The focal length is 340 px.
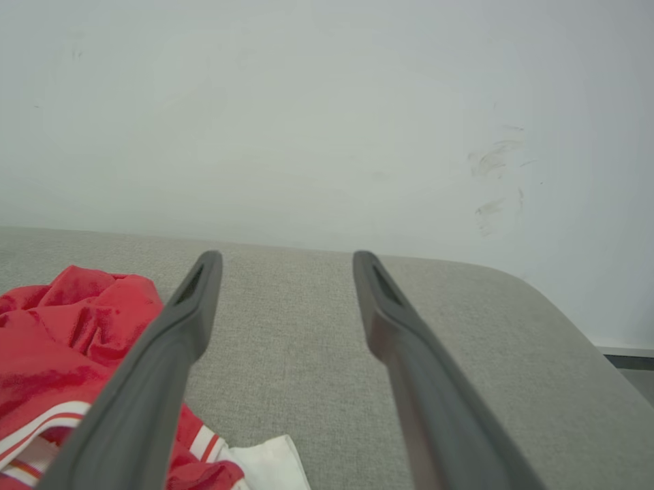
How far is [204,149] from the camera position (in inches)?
23.38

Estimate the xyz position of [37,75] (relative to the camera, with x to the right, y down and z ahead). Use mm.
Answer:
(-527, -313, 523)

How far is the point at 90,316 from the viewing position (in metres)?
0.222

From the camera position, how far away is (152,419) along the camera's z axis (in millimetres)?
60

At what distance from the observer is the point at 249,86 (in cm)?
55.0

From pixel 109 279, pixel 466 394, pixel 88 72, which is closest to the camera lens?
pixel 466 394

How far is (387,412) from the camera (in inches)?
10.04

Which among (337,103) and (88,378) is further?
(337,103)

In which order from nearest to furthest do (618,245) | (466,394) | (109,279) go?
(466,394) < (109,279) < (618,245)

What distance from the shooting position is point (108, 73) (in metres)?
0.529

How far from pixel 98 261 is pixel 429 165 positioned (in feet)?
1.800

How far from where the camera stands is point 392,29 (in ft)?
1.713

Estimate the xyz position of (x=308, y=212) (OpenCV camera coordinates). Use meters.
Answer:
(-0.037, -0.065, 0.655)

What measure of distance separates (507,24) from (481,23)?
0.039m

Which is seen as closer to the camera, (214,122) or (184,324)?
(184,324)

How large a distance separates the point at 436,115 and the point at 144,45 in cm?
50.8

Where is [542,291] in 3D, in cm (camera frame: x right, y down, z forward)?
(44.4, 9.7, 73.8)

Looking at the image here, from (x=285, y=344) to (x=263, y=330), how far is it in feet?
0.084

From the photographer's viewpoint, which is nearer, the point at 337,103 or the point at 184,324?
the point at 184,324

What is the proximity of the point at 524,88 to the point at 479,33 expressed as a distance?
116mm

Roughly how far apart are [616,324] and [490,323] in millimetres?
621

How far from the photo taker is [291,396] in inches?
9.89

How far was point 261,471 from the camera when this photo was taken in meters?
0.202
